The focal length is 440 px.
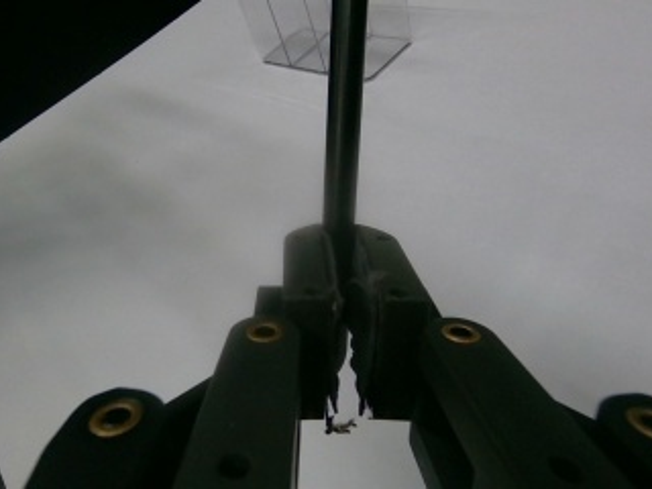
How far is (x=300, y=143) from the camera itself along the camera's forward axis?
0.303 m

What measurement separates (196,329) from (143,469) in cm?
18.4

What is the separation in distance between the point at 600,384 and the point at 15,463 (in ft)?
0.849

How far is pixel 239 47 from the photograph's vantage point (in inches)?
16.98

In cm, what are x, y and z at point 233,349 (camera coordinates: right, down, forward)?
(-1.4, 1.6, 6.8)

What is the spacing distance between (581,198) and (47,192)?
0.387 m

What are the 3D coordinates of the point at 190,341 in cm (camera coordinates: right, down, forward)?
(-7.0, 5.0, 22.3)

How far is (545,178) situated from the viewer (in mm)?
228

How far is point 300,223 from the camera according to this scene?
255mm

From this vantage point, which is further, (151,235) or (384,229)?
(151,235)

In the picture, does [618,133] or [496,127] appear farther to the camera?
[496,127]

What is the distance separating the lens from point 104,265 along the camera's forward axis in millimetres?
279

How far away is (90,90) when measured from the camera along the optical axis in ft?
1.561

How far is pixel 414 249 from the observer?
0.728 ft

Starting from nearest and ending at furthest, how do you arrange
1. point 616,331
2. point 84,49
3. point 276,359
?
1. point 276,359
2. point 616,331
3. point 84,49

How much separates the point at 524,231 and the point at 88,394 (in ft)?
0.753

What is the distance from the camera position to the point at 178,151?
0.342 metres
